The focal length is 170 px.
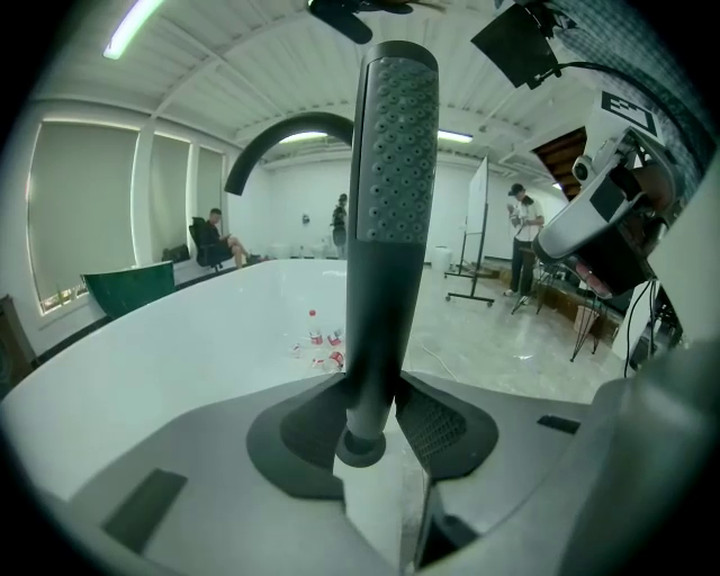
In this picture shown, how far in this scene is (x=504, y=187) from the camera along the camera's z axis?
325.9cm

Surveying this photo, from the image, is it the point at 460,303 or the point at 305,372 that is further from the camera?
the point at 460,303

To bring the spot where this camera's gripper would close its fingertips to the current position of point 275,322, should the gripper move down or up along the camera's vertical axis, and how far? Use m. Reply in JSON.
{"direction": "down", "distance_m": 0.147}

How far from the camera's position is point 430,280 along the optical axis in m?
2.906

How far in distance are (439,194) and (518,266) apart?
2527 mm

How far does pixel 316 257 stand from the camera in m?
3.744

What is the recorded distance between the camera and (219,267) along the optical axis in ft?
8.250

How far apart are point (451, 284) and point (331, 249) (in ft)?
9.510

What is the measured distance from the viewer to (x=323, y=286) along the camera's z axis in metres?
0.975

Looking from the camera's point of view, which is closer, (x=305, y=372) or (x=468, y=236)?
(x=305, y=372)

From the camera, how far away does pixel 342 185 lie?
3.774 metres

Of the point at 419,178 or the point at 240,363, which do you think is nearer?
the point at 419,178

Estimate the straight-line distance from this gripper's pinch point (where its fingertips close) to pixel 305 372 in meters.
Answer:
0.761

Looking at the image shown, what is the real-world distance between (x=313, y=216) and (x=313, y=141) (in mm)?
1833

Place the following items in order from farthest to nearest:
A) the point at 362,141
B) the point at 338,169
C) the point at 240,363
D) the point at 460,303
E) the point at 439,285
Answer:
1. the point at 338,169
2. the point at 439,285
3. the point at 460,303
4. the point at 240,363
5. the point at 362,141

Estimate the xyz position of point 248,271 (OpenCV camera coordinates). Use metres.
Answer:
(-0.608, -0.080, 0.784)

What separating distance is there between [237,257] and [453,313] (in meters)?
3.337

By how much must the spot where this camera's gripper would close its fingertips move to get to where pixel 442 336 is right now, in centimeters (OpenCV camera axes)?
(62.7, 35.6, 118.4)

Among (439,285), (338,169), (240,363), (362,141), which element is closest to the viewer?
(362,141)

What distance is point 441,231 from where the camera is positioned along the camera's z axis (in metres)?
3.944

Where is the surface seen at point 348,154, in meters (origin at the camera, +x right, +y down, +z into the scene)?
(-0.372, -2.936, 3.208)

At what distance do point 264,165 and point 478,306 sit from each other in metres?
5.494

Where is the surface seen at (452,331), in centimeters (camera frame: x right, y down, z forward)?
(76.8, 38.9, 137.1)

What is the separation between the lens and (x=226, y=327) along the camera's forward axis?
608mm

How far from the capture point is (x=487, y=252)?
392.0 centimetres

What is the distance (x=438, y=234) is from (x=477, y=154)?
2.244 meters

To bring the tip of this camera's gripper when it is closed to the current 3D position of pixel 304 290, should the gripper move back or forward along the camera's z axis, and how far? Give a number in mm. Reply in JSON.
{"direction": "forward", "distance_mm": 876}
